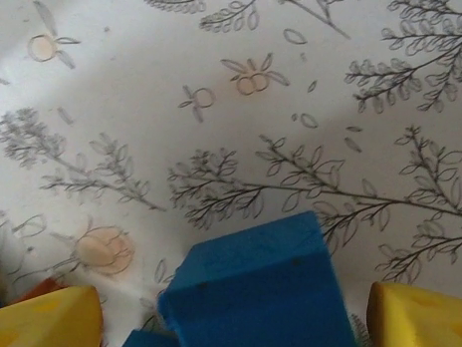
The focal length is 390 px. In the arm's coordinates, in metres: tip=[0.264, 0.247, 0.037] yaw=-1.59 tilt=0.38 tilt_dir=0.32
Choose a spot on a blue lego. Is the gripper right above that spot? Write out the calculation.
Blue lego: at (257, 310)
Spot straight below the gripper: (234, 303)
Gap right in the image: about 0.006 m
Gap up in the image: about 0.002 m
Image right, in the arm's axes = (cos(yaw), sin(yaw)) = (cos(-1.59), sin(-1.59)) = (-0.019, -1.000)
Image up, in the arm's axes = (-sin(yaw), cos(yaw)) = (1.000, -0.019)
Move = gap right * image right + gap up * image up = 0.006 * (-0.019, -1.000) + 0.002 * (1.000, -0.019) = (0.002, -0.006) m
Target = tip + move = (0.264, 0.247) + (0.002, -0.006) = (0.266, 0.241) m
Distance to move = sqrt(0.002^2 + (-0.006)^2) = 0.006 m
Lined up (within 0.02 m)? 0.006 < 0.02, so yes
